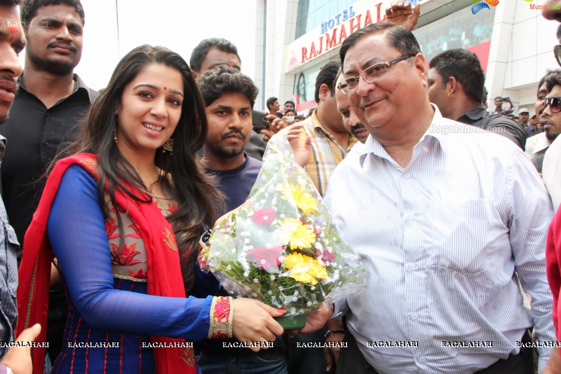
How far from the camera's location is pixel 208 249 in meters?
1.70

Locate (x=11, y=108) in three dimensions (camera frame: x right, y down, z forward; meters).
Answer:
(-1.71, -0.50, 2.66)

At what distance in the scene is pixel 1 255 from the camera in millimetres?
1541

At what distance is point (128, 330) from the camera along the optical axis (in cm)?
153

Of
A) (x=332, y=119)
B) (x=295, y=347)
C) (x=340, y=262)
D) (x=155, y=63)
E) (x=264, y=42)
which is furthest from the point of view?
(x=264, y=42)

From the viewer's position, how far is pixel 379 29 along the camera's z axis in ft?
6.84

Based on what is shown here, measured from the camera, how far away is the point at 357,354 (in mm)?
1994

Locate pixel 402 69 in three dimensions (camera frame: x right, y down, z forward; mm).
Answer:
(588, -568, 2020)

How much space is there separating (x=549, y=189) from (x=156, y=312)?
6.40 ft

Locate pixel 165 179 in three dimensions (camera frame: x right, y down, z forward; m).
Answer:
(-0.61, -0.04, 2.21)

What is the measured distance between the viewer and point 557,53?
1662 mm

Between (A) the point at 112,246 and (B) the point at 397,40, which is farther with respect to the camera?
(B) the point at 397,40

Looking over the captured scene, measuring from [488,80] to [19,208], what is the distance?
13.7m

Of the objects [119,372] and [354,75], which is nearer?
[119,372]

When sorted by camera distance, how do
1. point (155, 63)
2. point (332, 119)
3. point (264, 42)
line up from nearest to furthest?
point (155, 63)
point (332, 119)
point (264, 42)

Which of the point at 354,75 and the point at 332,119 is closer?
the point at 354,75

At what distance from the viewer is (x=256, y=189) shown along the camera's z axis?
177 centimetres

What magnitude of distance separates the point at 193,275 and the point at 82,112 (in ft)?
5.16

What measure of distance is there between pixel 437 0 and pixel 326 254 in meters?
16.6

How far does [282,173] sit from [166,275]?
2.05 feet

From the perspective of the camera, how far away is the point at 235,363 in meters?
2.03

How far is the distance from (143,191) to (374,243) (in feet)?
3.52

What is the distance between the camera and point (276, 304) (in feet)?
5.07
